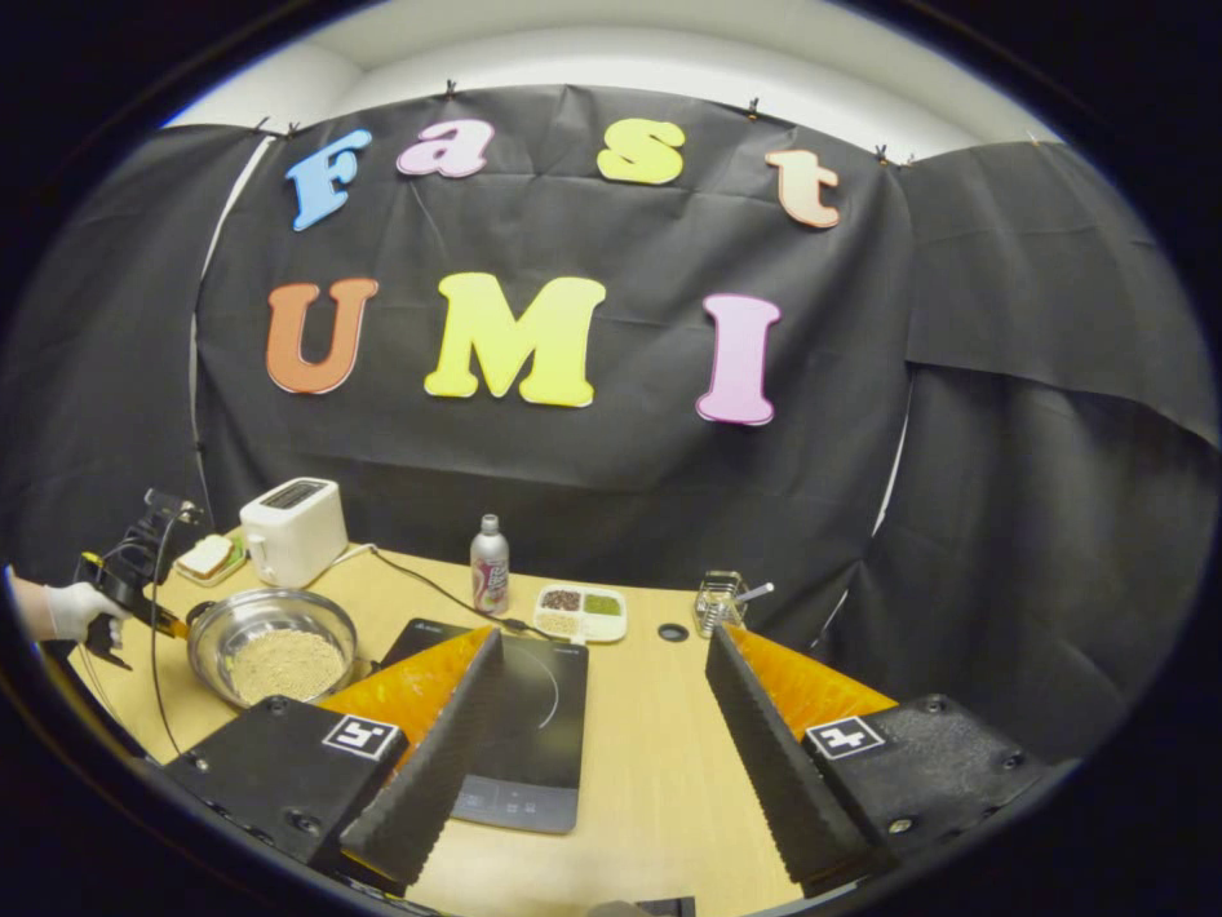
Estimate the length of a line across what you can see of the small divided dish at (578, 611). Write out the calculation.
Physical size ≈ 15.8 cm
Edge pixels: (535, 608), (625, 621)
Size in pixels = sqrt((625 - 535)^2 + (621 - 608)^2) = 91 px
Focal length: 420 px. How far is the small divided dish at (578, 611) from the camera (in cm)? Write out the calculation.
Depth = focal length * physical size / size in pixels = 420 * 15.8 / 91 = 72.9 cm
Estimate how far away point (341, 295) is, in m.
0.743
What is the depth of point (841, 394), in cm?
82.8
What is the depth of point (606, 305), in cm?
79.9
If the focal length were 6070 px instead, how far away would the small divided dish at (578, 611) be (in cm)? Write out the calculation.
Depth = focal length * physical size / size in pixels = 6070 * 15.8 / 91 = 1053.9 cm
